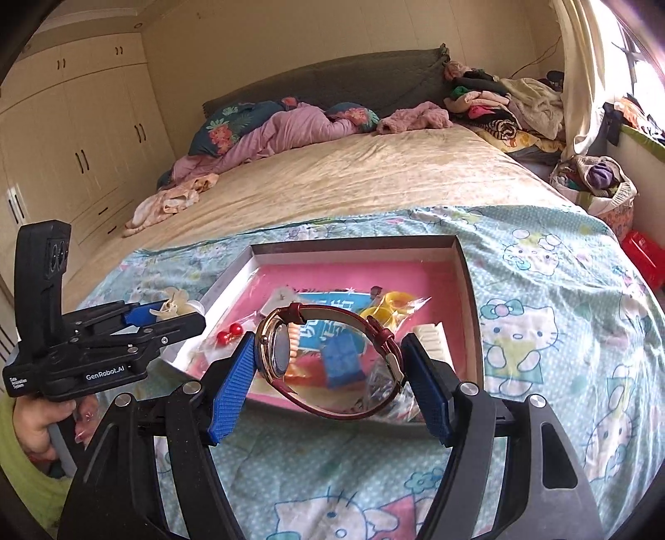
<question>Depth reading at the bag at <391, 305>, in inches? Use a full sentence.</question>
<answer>The bag at <391, 305> is at a depth of 9.7 inches.</answer>
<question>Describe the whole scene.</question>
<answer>A black gripper with blue pads holds a wristwatch over a shallow box of small items on a bed. The bed has a light blue cartoon sheet at the front and a tan cover behind it, with bedding and piled clothes near a dark headboard. Cream wardrobes stand on the left, and a bright window with a curtain is on the right.</answer>
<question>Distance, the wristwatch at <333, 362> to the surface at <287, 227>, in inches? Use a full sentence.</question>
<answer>distance from the wristwatch at <333, 362> to the surface at <287, 227> is roughly 13.4 inches</answer>
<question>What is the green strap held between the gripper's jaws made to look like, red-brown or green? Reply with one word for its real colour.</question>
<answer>Red-brown</answer>
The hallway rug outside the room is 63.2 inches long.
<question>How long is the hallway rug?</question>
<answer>The hallway rug is 63.2 inches long.</answer>
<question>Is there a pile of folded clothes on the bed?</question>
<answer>Yes, near the headboard.</answer>
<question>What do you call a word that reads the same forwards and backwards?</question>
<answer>It is called a palindrome.</answer>
